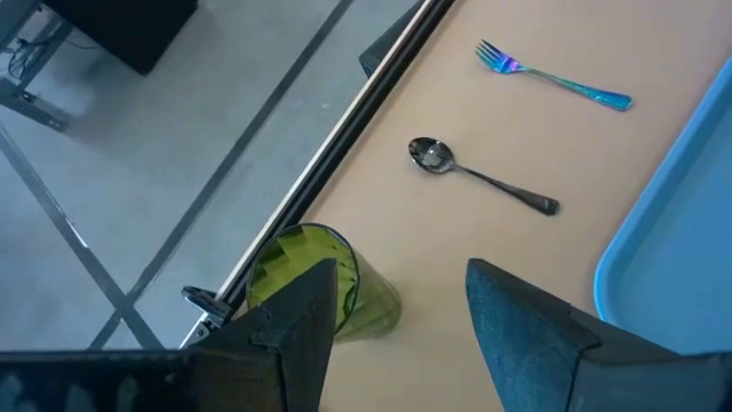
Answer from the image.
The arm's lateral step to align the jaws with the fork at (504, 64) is 15.2 centimeters to the right.
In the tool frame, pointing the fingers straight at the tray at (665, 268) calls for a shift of 24.6 centimeters to the right and 10.1 centimeters down.
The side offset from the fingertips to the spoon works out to 5.8 centimeters to the right.
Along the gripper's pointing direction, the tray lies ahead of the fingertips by 18.6 centimeters.
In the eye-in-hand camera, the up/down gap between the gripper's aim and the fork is 6.8 centimeters up.
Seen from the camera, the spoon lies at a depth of 42.1 centimeters.
